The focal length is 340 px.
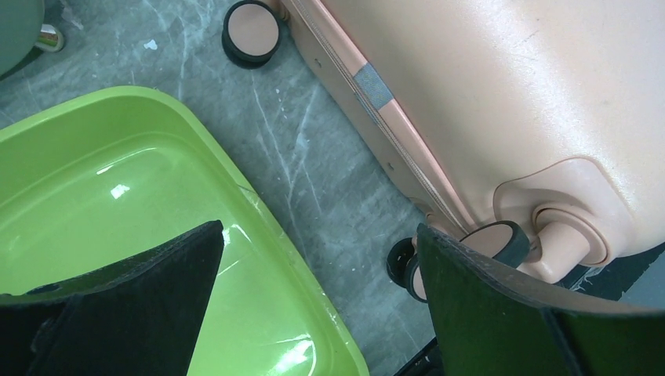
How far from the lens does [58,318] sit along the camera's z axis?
2.39 inches

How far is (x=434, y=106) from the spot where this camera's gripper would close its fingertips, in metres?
0.108

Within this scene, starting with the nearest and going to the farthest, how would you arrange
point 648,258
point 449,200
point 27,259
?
point 449,200 → point 27,259 → point 648,258

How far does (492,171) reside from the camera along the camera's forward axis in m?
0.194

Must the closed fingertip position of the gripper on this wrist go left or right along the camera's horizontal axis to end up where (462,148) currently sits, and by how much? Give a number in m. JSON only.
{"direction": "right", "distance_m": 0.084}

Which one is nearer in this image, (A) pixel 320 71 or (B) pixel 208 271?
(B) pixel 208 271

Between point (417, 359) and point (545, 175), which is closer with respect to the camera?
point (545, 175)

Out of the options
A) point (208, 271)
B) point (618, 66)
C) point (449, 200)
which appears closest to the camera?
point (208, 271)

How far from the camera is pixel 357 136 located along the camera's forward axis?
378 mm

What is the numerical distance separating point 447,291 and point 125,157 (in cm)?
33.2

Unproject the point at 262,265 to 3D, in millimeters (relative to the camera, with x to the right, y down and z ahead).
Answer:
(-71, 77, 348)

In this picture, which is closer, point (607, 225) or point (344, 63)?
point (607, 225)

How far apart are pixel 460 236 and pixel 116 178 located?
1.061 feet

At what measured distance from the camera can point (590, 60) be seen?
0.165m

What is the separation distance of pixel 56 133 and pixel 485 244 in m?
0.326

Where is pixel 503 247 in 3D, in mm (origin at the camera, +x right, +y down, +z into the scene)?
(95, 31, 186)

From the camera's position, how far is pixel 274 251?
338mm

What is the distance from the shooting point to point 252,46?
0.318 metres

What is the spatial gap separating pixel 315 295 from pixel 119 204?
21.3 cm

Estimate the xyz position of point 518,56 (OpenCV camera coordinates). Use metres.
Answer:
(0.094, -0.068, 0.169)

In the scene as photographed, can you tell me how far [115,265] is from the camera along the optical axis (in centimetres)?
9.5

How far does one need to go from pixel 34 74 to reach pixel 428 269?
0.405 meters

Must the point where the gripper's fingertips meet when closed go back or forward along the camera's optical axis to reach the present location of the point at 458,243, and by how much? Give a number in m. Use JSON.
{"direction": "back", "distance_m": 0.033}

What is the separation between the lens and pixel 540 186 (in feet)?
0.584

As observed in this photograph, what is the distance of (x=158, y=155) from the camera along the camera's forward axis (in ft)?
1.106

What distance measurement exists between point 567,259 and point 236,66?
33.7 centimetres

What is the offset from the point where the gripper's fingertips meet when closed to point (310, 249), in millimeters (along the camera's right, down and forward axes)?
(-16, 45, 208)
